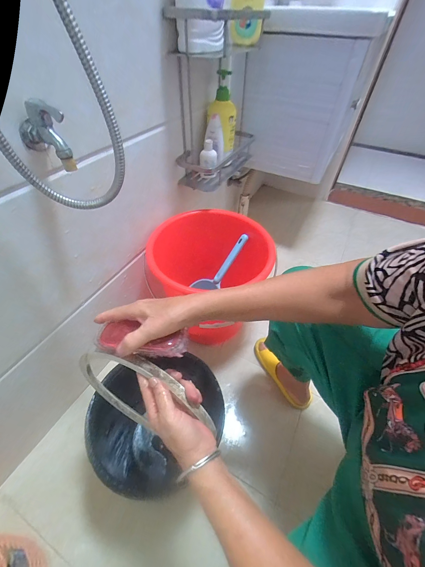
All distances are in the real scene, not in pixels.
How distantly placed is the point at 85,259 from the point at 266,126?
81.4 centimetres

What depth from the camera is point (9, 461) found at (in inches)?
24.06

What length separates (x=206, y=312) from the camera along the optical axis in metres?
0.323

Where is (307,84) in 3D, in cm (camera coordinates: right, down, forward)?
(31.0, -65.2, 80.2)

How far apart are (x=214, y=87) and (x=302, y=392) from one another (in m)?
0.963

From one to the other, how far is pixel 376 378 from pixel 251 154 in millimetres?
890

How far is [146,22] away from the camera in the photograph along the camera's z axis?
1.596ft

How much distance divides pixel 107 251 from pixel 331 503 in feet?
2.115

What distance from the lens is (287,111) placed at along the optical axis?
88.7 centimetres

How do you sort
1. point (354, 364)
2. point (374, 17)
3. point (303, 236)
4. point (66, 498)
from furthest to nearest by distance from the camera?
point (303, 236) → point (374, 17) → point (66, 498) → point (354, 364)

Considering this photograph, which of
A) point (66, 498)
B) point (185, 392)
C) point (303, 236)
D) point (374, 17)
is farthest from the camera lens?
point (303, 236)

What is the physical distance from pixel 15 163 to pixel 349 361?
23.02 inches

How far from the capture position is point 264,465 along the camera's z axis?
2.141ft

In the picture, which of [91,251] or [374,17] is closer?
[91,251]

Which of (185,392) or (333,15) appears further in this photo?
(333,15)

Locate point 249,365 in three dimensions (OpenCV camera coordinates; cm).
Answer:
(12.4, 27.4, 82.1)

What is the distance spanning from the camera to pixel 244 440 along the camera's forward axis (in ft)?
2.271

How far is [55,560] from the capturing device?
0.522 m

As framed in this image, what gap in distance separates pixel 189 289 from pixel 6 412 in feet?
1.662

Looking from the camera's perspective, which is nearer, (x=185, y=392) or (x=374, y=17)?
(x=185, y=392)

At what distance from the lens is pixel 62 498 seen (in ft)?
1.933

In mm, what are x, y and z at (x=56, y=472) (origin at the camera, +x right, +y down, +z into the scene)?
(-392, 473, 616)

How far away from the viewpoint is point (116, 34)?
0.487m
